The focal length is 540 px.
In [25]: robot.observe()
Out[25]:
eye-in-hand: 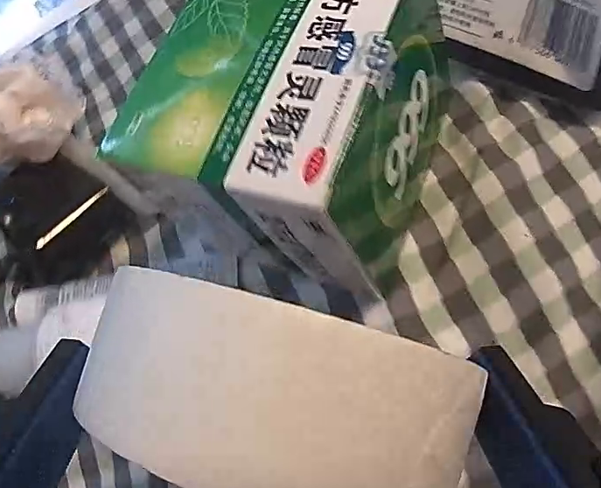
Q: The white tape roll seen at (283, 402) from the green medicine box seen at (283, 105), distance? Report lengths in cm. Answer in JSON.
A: {"answer_cm": 8.1}
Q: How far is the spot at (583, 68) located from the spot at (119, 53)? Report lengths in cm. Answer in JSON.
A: {"answer_cm": 23.3}
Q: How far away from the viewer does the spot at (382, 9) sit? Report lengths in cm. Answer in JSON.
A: {"answer_cm": 13.4}
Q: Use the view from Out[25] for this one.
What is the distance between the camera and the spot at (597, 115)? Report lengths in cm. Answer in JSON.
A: {"answer_cm": 18.2}
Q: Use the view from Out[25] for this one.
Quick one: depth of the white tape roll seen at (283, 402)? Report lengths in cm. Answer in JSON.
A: {"answer_cm": 7.7}
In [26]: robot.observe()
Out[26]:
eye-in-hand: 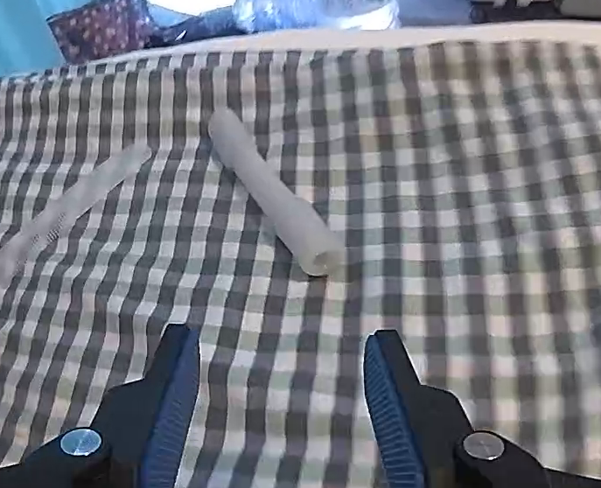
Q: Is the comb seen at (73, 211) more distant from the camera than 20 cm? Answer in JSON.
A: {"answer": true}
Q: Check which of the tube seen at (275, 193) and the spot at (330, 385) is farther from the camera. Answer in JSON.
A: {"answer": "tube seen at (275, 193)"}
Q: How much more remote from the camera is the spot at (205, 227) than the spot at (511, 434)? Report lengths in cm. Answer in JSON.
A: {"answer_cm": 9.4}
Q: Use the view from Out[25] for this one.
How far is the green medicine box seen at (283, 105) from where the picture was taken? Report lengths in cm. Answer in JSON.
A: {"answer_cm": 13.3}
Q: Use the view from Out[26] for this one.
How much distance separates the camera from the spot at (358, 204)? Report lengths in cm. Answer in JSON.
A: {"answer_cm": 26.0}
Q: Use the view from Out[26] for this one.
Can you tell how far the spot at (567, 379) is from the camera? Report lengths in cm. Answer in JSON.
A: {"answer_cm": 18.6}
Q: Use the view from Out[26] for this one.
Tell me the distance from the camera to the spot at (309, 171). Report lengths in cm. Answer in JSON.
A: {"answer_cm": 27.8}
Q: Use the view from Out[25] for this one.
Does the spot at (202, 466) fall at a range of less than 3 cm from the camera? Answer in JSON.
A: {"answer": false}
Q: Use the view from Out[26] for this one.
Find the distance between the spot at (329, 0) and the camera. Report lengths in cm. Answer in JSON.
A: {"answer_cm": 135.5}
